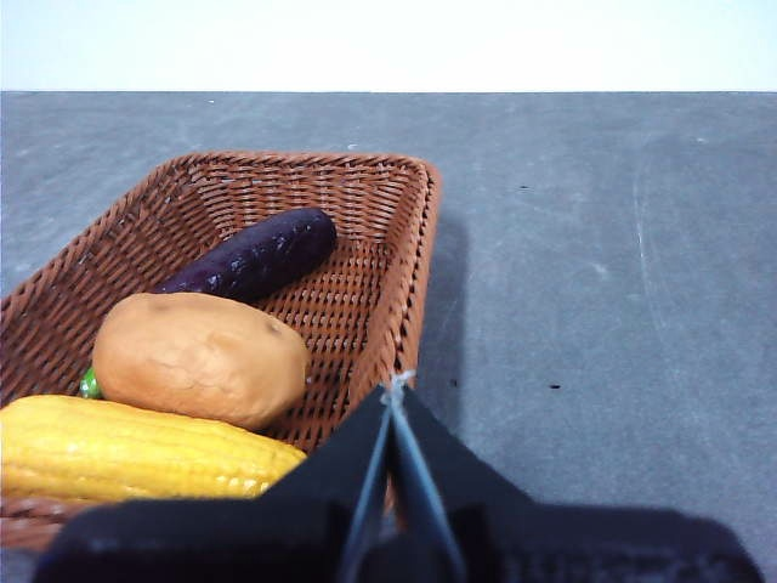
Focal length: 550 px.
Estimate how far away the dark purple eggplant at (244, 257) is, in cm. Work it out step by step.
True size: about 4.0 cm
Edge pixels: (233, 235), (264, 297)
Size in the image = sqrt((264 - 233)^2 + (297 - 235)^2) = 69 px
Distance = focal length * true size / size in the image = 550 * 4.0 / 69 = 31.9 cm
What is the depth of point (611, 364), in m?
0.30
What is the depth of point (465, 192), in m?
0.47
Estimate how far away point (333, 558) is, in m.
0.06
